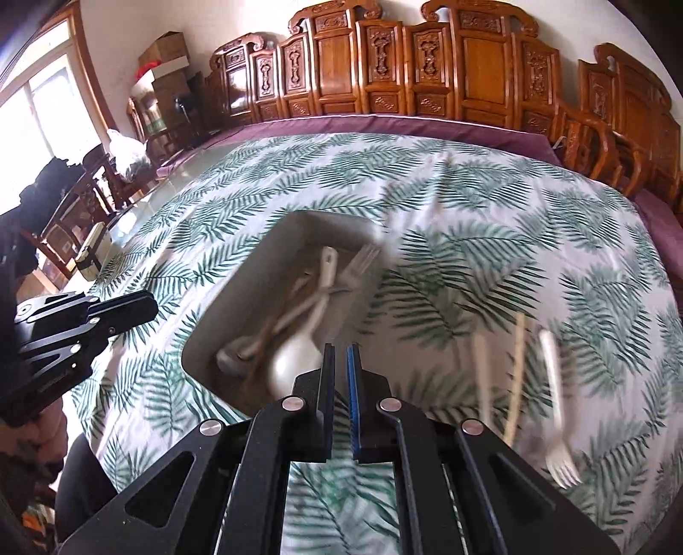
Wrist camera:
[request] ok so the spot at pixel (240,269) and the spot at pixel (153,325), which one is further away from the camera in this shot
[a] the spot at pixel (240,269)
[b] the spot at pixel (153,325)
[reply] [b]
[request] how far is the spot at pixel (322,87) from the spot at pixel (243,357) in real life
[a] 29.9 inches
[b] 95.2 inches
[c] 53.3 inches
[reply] [c]
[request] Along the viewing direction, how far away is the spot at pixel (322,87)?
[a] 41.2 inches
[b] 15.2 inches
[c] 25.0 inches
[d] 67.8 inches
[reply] [a]
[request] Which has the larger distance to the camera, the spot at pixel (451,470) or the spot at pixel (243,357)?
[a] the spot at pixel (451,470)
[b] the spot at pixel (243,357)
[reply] [b]
